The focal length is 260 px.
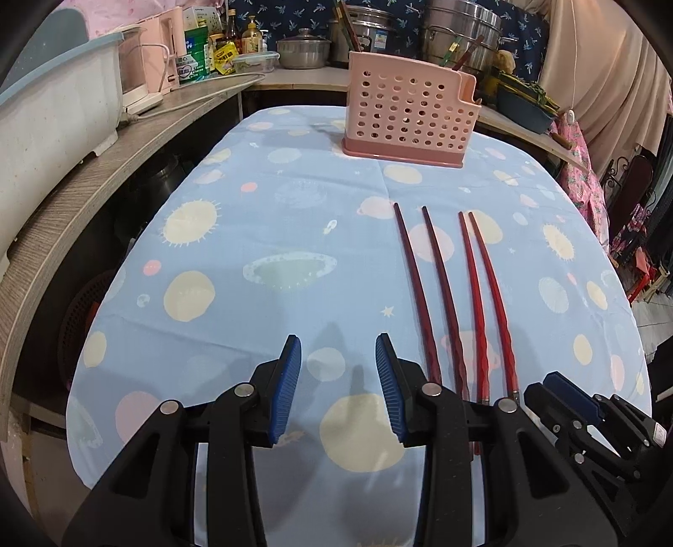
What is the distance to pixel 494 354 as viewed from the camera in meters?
0.166

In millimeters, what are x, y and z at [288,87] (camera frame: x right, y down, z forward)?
(-120, -455, 507)

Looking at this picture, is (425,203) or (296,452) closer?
(296,452)

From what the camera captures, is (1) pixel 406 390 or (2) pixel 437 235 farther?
(2) pixel 437 235

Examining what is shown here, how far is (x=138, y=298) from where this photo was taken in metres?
0.175

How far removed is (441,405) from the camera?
0.068m

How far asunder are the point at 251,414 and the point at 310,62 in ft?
3.071

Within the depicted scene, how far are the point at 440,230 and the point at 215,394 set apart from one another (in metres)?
0.241

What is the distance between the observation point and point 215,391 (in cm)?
14.1

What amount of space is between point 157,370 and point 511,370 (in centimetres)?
26.3

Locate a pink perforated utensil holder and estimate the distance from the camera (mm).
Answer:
(406, 112), 278 mm

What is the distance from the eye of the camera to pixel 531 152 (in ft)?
1.959

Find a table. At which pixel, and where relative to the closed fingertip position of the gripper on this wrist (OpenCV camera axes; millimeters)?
(261, 236), offset (-68, -68, 94)

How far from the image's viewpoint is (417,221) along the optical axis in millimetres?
250

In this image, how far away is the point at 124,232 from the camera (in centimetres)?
42.5

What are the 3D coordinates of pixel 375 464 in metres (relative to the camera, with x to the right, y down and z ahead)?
(0.023, 0.113, 0.122)

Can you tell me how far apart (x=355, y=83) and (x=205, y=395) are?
1.137 ft

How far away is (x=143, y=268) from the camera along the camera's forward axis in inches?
7.62

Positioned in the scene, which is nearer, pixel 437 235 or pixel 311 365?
pixel 311 365
